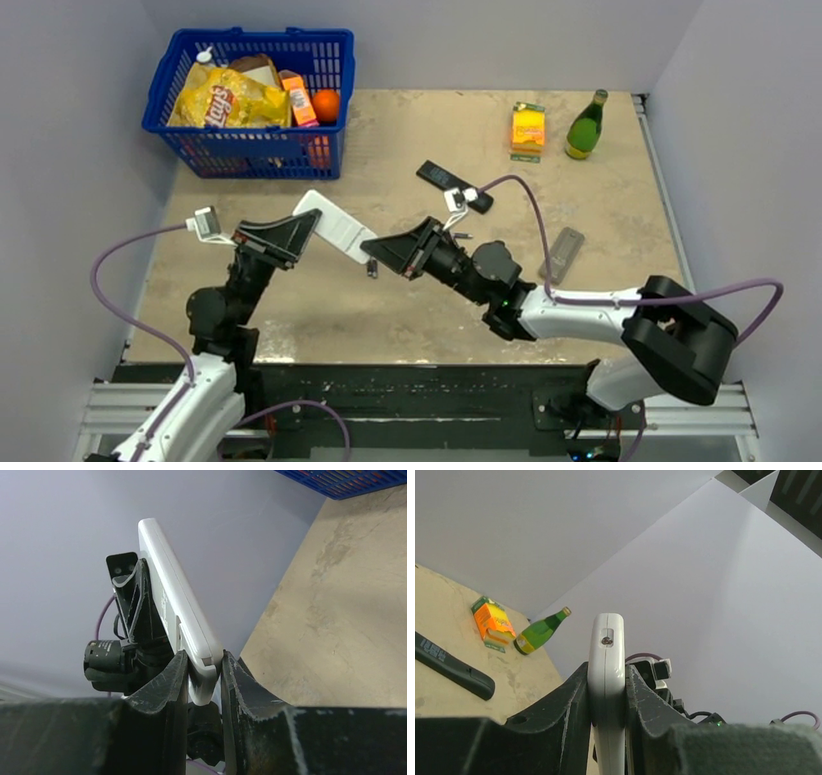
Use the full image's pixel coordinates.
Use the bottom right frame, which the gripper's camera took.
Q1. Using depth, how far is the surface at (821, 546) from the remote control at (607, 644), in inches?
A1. 103.7 inches

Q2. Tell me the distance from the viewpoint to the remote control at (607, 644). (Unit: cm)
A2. 12.7 centimetres

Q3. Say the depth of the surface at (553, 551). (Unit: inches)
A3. 32.8 inches

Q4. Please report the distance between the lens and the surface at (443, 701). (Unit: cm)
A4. 41.1 centimetres

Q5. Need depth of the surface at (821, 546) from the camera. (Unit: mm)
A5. 2077 millimetres

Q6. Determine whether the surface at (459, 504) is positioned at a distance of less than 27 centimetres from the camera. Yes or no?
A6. No

